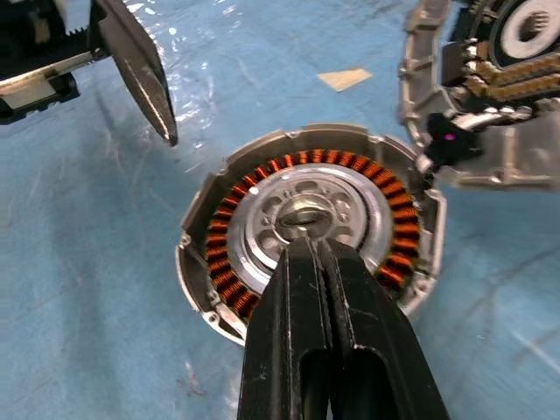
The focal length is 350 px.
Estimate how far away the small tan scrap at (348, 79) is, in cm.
20.4
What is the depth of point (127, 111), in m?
0.25
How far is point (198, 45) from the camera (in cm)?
28.2
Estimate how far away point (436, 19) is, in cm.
11.4
